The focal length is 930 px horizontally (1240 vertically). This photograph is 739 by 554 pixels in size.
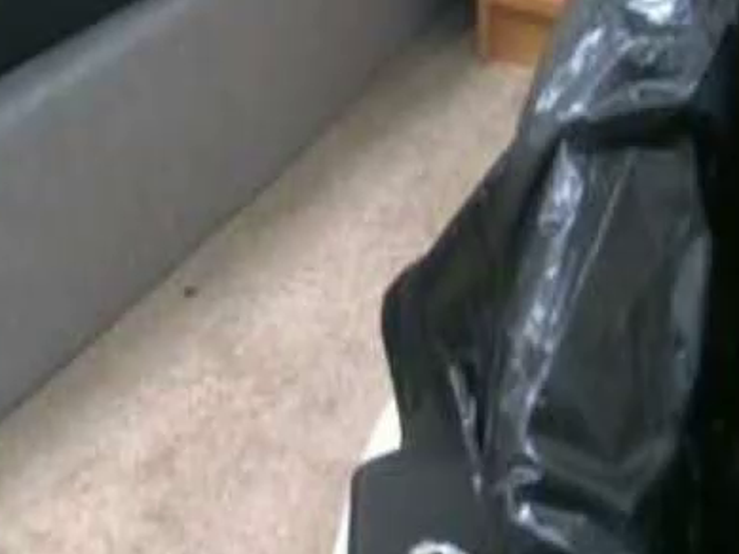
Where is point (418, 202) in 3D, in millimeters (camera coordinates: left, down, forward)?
(-44, -48, 852)

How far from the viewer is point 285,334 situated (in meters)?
0.740

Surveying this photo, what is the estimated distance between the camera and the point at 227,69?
0.821 m

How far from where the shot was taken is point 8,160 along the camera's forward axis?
66.6 cm

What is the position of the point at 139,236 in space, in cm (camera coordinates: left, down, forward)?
(19.4, -2.3, 78.1)

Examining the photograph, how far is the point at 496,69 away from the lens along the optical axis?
3.318 ft

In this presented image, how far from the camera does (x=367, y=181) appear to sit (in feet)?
2.919

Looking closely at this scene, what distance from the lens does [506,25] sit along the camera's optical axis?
1008 mm

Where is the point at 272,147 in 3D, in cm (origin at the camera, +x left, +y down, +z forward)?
(9.4, -9.0, 89.8)

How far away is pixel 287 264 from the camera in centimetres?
80.8

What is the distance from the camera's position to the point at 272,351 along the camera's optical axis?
28.59 inches

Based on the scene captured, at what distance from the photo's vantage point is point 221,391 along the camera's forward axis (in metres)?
0.701
